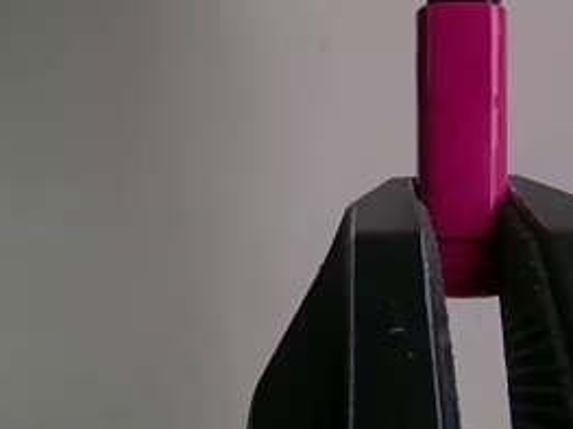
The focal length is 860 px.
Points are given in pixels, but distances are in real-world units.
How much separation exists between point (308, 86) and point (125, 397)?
0.212 ft

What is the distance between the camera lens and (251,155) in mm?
160

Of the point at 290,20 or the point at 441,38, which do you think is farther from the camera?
the point at 290,20

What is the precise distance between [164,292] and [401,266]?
3.44 inches

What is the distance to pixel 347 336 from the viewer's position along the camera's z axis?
6.9 cm

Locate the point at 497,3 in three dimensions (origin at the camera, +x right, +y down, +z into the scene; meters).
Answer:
(0.025, -0.025, 0.099)

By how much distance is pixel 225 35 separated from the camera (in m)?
0.17

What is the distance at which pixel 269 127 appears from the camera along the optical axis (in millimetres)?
160

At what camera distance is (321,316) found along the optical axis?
2.87 inches

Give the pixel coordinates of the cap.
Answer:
[465,144]

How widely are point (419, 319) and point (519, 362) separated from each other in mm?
17

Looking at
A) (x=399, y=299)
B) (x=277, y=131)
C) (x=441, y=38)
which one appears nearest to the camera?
(x=399, y=299)

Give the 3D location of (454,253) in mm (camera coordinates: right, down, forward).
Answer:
(19, 4, 95)

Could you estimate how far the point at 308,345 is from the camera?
70 mm

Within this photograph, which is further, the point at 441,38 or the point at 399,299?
the point at 441,38

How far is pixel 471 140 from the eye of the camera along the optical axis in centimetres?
9.6

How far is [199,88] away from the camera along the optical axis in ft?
0.54

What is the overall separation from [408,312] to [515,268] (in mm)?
21
